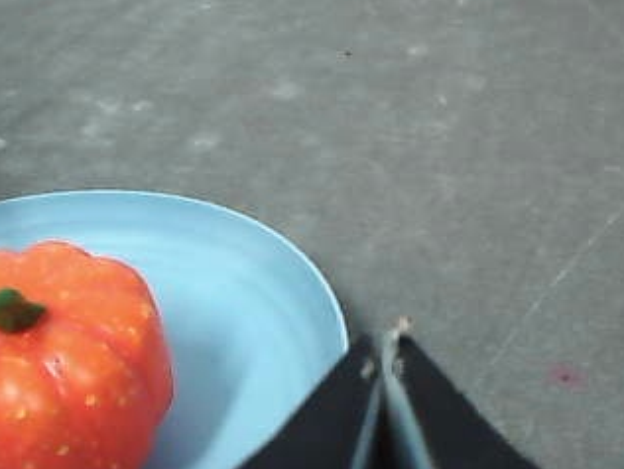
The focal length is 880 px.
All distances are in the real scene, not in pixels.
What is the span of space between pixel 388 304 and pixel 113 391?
12.2 cm

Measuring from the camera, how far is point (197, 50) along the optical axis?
521mm

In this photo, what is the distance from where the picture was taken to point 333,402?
4.13 inches

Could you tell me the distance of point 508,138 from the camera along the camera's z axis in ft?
1.370

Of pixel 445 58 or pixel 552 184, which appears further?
pixel 445 58

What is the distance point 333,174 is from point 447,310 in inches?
4.14

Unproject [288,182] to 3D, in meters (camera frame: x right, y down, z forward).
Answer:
(-0.011, -0.024, 0.399)

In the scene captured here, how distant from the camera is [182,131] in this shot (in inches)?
17.47

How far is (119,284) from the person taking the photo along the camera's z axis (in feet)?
0.850

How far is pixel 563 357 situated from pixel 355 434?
21.8 cm

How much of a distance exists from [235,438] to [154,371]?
0.040 metres

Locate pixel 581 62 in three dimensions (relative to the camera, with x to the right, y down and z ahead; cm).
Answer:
(15.0, -9.6, 48.2)

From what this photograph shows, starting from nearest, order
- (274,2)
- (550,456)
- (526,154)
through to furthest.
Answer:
(550,456) → (526,154) → (274,2)

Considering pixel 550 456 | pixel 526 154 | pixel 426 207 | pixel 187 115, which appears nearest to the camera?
pixel 550 456

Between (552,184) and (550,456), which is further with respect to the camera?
(552,184)

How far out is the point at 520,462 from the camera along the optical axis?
3.62 inches

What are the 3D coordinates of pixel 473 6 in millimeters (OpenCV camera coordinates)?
(103, -146, 555)

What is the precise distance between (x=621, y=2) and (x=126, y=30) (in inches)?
12.19

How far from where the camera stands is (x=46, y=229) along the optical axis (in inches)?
13.80

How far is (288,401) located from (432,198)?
5.12 inches

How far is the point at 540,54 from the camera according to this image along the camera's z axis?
492 mm

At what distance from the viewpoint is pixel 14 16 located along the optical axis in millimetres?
575

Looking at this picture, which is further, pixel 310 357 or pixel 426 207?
pixel 426 207
